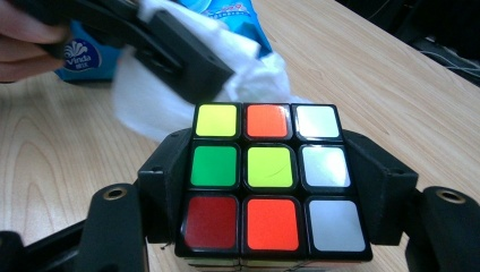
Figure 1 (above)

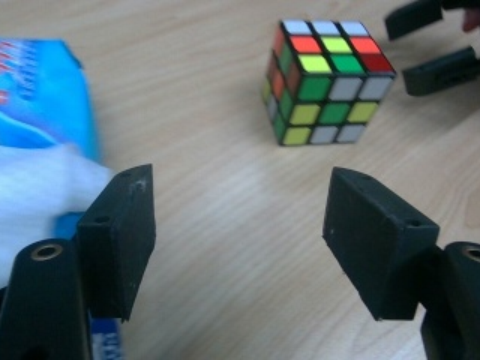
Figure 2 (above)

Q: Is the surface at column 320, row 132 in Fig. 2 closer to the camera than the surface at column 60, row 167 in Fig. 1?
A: no
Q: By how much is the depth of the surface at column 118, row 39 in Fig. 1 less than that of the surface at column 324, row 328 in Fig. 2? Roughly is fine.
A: 60 mm
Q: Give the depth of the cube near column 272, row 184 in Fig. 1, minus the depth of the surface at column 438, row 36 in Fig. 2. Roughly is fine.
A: -262 mm
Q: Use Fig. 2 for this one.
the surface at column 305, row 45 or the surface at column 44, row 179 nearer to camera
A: the surface at column 44, row 179
